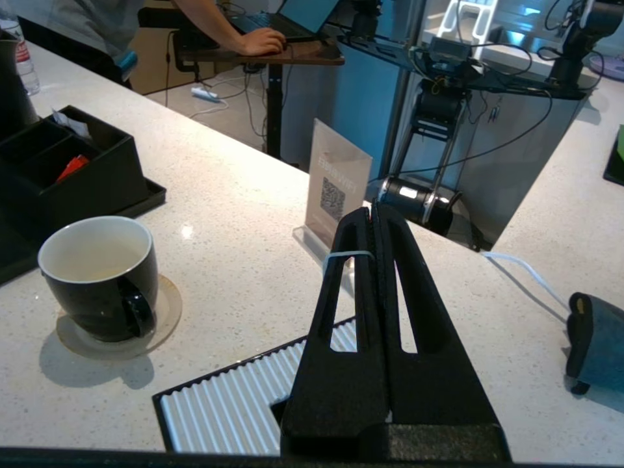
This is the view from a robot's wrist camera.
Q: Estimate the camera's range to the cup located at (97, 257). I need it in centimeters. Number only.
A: 39.9
